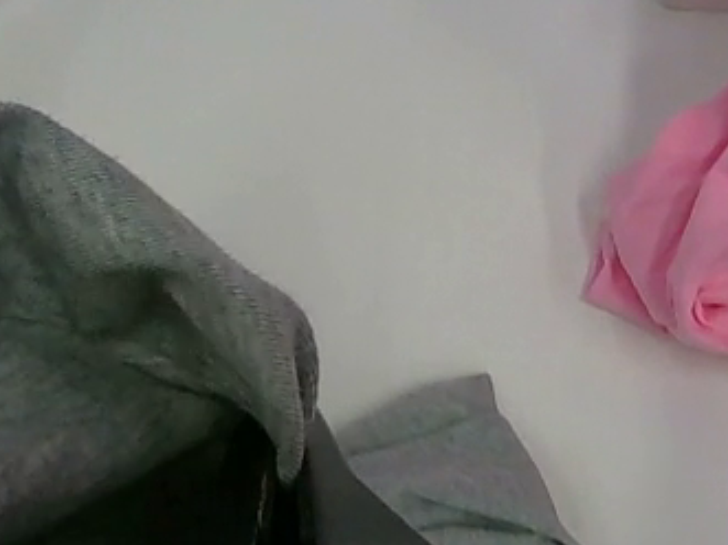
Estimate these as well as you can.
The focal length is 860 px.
At what distance from the camera does pixel (346,359) appear? A rough figure will do. 42 centimeters
What is the Euclidean distance between pixel (623,60) and pixel (539,104)? A rough figure will do. 6 centimeters
Camera-wise, pixel (623,60) or pixel (313,299), which is closer? Pixel (313,299)
Taking depth into account, what's the distance between pixel (434,194) and pixel (346,359)? A rough figure will do. 11 centimeters
Give the depth of pixel (434,194) relative to the camera. A rough figure will do. 47 centimeters
What's the depth to pixel (302,1)? A rough figure will do. 52 centimeters
Between pixel (313,299) and pixel (302,1), how far is it? A rough figure will do. 20 centimeters
I want to know how far pixel (542,12) is from the camera. A rough figure will do. 54 centimeters
